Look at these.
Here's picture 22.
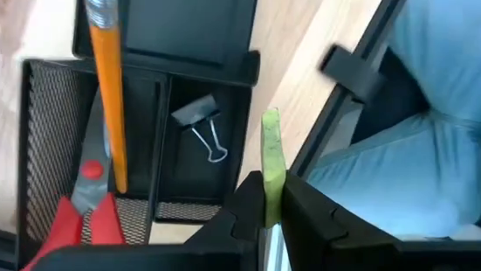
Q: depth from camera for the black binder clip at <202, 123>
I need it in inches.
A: That's 8.7 inches.
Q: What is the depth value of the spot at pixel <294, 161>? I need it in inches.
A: 9.5 inches.
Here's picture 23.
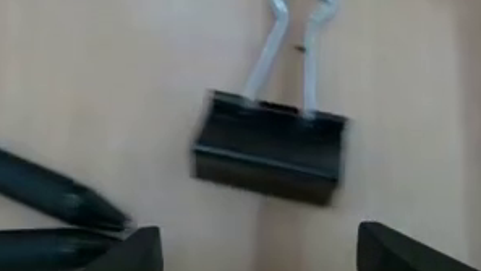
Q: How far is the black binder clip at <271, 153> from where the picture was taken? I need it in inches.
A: Estimated at 4.5 inches.
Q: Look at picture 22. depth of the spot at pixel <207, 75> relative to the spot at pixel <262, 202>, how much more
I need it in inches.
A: 5.1 inches more distance.
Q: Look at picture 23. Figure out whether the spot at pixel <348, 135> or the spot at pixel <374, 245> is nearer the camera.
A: The spot at pixel <374, 245>, I think.
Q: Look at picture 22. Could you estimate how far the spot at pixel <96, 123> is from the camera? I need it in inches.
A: The spot at pixel <96, 123> sits about 7.7 inches away.
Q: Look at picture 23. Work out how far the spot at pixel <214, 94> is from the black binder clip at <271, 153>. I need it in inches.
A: About 0.8 inches apart.
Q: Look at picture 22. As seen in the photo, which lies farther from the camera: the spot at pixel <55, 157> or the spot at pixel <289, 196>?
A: The spot at pixel <55, 157> is the more distant one.
